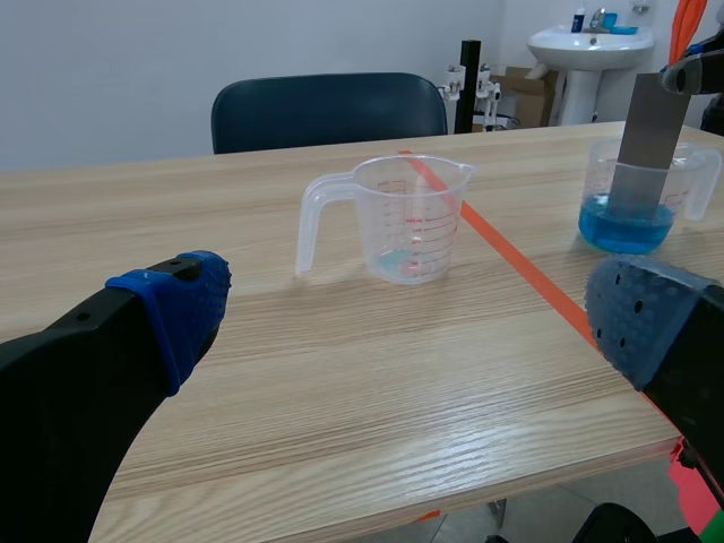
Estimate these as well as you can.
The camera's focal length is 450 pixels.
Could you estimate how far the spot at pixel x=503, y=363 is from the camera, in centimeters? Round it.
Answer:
I'd estimate 29 centimeters.
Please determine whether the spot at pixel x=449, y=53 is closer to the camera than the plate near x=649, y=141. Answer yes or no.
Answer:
No
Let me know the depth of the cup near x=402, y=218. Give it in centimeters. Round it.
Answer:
Close to 32 centimeters.
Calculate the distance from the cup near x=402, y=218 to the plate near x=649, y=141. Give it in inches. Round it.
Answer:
It comes to 9 inches.
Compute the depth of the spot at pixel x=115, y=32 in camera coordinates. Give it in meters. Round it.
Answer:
1.45 meters from the camera.
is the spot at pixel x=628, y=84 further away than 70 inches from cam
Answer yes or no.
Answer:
Yes
